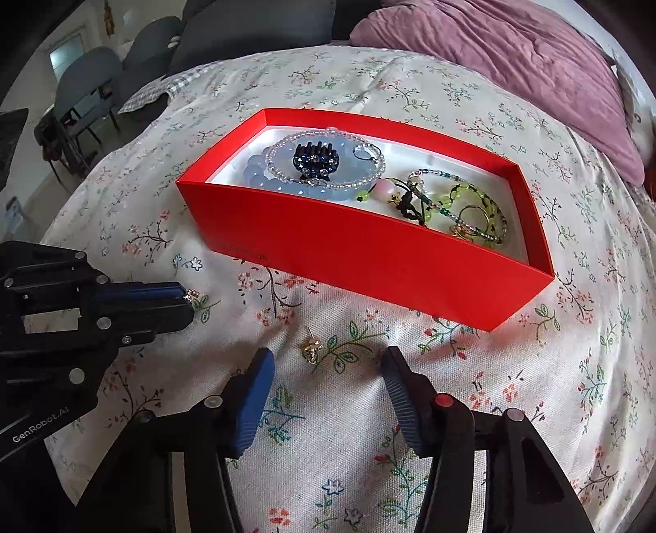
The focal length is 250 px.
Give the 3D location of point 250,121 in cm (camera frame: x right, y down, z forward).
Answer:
(-5.2, -11.1, 13.5)

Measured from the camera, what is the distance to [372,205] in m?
0.116

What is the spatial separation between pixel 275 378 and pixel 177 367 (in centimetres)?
5.6

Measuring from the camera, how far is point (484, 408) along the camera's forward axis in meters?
0.096

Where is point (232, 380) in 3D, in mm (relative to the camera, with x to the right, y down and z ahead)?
(-37, 35, 87)

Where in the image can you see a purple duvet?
(512,53)

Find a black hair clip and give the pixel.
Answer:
[315,158]

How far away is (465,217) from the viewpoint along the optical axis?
113 millimetres

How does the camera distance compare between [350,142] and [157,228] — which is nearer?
[350,142]

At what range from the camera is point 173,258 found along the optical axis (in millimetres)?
144

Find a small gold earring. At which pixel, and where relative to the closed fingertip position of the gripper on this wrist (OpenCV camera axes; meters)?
(192, 293), offset (-0.083, -0.034, 0.006)

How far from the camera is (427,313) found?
0.409 feet

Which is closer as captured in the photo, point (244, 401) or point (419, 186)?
point (244, 401)

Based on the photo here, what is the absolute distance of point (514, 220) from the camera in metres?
0.106

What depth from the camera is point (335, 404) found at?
107 millimetres

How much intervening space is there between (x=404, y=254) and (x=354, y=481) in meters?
0.102

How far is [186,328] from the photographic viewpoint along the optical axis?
12.5cm

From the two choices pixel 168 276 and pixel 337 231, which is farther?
pixel 168 276

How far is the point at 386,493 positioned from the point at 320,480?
31 mm

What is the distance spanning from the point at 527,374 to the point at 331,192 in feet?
0.465

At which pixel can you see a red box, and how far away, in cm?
[369, 250], 10.1 cm
